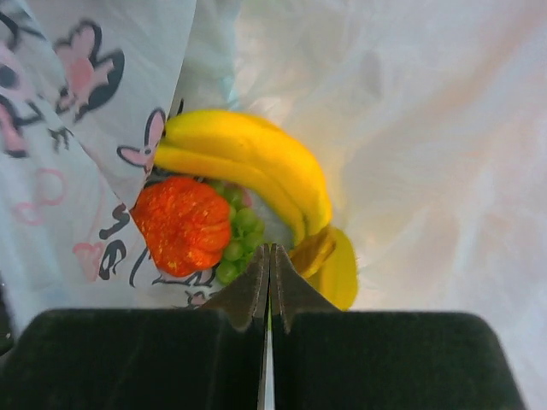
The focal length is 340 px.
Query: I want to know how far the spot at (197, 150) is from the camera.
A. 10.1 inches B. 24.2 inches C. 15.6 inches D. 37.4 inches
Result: A
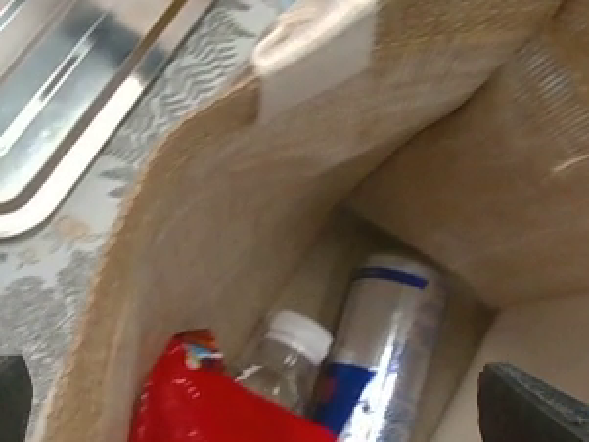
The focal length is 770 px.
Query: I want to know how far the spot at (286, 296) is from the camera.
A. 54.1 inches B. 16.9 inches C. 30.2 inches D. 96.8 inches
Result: B
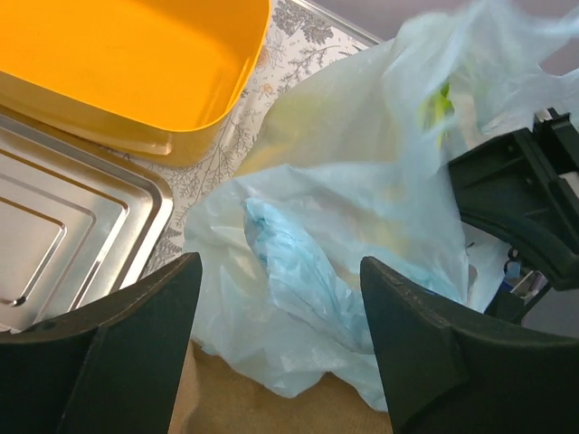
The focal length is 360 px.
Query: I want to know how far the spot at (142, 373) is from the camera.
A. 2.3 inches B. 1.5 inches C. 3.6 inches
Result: C
